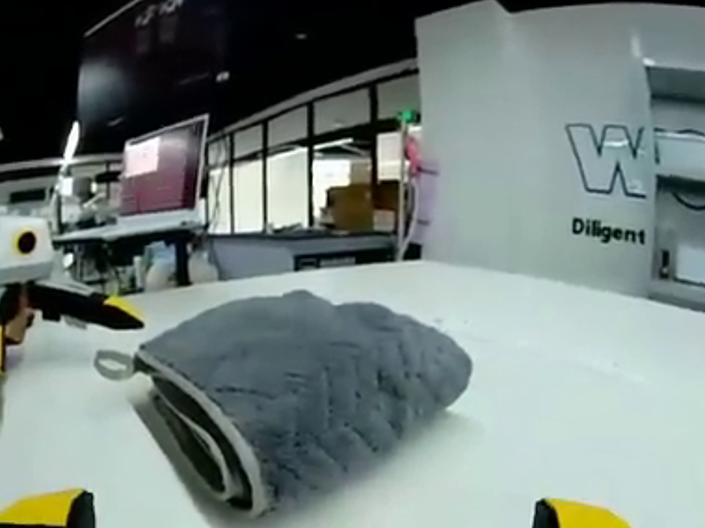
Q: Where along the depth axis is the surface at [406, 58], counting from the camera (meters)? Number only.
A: 3.39
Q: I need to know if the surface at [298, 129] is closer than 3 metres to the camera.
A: No
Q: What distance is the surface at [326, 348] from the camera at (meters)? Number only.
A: 0.20
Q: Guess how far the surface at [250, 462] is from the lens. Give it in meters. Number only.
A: 0.14
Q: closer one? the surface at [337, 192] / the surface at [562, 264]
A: surface at [562, 264]
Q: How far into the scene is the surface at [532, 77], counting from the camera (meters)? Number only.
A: 2.29
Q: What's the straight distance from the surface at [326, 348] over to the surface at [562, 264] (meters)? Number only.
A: 2.56
